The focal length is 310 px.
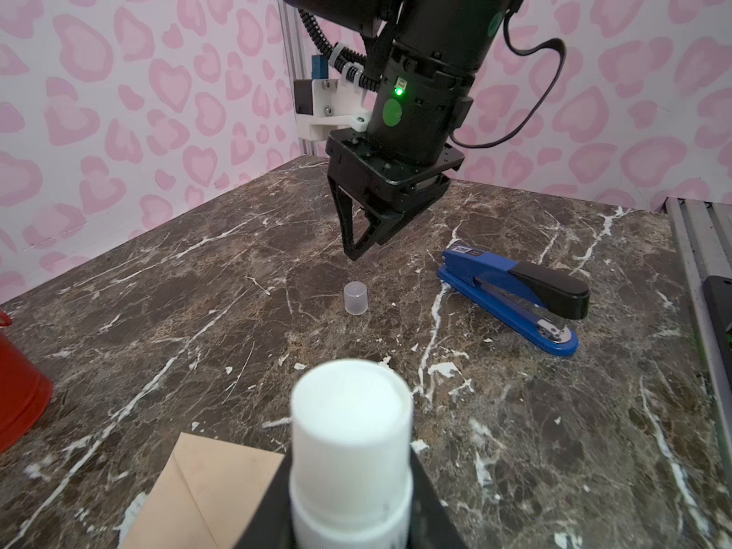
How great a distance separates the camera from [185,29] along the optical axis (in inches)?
20.08

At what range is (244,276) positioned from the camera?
15.60 inches

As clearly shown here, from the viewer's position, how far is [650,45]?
44.6 cm

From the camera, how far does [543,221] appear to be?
0.470 metres

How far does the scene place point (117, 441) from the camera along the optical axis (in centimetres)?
23.6

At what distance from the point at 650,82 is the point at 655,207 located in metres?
0.179

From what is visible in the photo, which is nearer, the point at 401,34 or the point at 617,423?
the point at 401,34

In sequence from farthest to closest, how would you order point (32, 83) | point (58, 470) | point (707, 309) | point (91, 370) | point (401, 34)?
point (32, 83)
point (707, 309)
point (91, 370)
point (58, 470)
point (401, 34)

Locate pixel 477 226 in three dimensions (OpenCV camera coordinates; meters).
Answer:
(0.164, -0.067, 0.469)

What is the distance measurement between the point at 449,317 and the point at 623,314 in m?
0.171

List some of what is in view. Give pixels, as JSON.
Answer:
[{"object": "white glue stick", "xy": [351, 428]}]

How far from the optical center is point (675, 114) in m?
0.465

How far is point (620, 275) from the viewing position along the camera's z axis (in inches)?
14.66

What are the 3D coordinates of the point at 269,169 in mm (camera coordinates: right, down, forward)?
(-236, -238, 733)

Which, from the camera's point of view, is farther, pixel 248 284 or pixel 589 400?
pixel 248 284

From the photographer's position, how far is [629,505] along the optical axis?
7.99 inches

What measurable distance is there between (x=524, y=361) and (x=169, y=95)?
0.646 m

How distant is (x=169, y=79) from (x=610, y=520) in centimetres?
73.3
